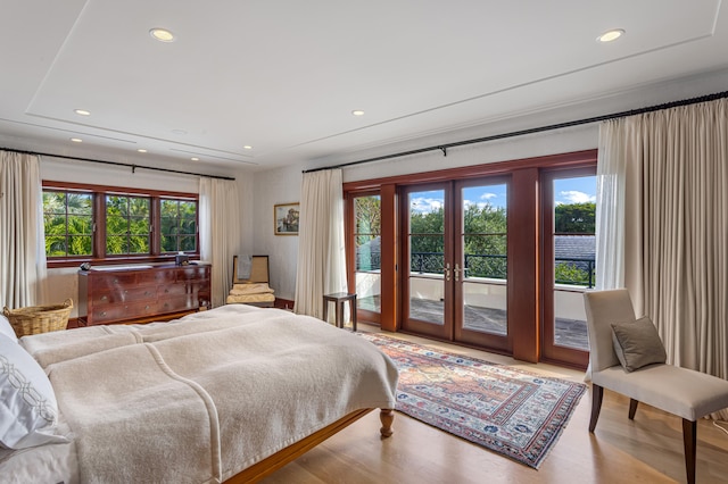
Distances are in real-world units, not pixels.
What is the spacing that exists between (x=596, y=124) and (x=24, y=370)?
4.25 m

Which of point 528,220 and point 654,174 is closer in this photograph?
point 654,174

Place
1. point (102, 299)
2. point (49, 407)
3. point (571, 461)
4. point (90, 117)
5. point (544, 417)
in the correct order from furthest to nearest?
1. point (102, 299)
2. point (90, 117)
3. point (544, 417)
4. point (571, 461)
5. point (49, 407)

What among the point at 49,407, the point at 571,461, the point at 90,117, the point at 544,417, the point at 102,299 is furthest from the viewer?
the point at 102,299

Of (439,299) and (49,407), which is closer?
(49,407)

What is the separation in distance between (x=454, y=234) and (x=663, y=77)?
2.35 meters

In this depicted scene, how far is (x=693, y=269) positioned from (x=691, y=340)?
541mm

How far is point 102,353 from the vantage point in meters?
1.91

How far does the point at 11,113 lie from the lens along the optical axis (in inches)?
139

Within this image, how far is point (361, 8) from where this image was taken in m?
1.95

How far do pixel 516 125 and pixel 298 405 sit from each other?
135 inches

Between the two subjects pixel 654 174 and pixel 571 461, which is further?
pixel 654 174

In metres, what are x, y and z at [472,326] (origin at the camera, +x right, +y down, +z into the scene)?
(1.31, 1.02, 4.33)

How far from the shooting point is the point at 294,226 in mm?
6121

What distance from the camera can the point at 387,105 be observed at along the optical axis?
3.43m

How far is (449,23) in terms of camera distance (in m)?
2.09

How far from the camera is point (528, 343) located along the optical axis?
12.3 ft

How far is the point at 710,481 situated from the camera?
199 centimetres

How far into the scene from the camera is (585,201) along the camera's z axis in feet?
11.6

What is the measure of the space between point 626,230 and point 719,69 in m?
1.32

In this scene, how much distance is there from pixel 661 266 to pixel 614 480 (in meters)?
1.77

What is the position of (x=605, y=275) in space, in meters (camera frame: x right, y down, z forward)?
(2.12, 0.29, 3.16)

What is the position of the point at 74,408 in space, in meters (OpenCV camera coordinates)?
(-1.18, 0.68, 1.46)
